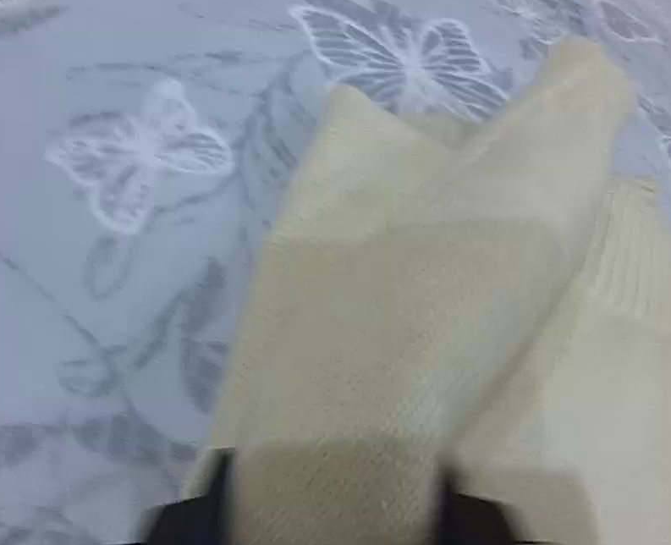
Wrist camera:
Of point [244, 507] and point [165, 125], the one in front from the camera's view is point [244, 507].
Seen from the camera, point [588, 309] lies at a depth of 19cm.
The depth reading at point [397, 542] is 10cm.
